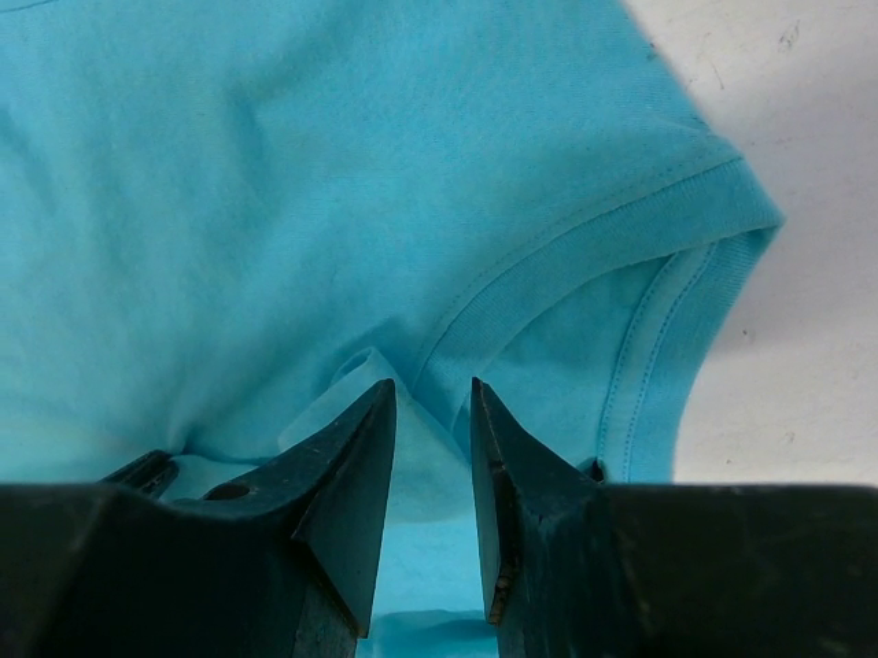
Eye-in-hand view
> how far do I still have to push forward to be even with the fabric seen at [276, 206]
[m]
Roughly 0.044 m
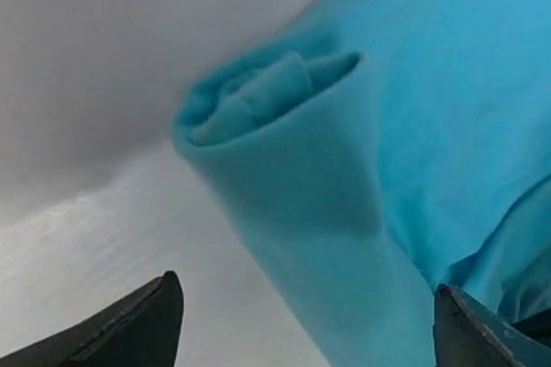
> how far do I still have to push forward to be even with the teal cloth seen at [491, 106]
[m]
Roughly 0.107 m
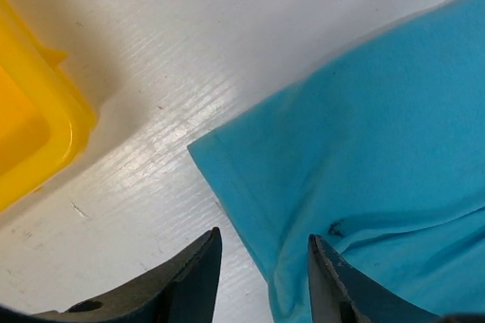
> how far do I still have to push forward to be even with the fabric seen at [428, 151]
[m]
Roughly 0.084 m
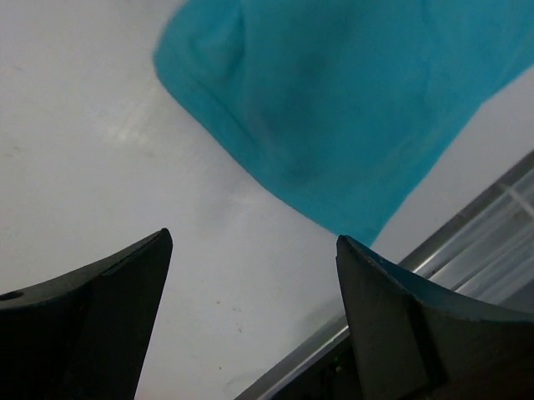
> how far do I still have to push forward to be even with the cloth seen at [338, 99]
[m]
Roughly 0.101 m
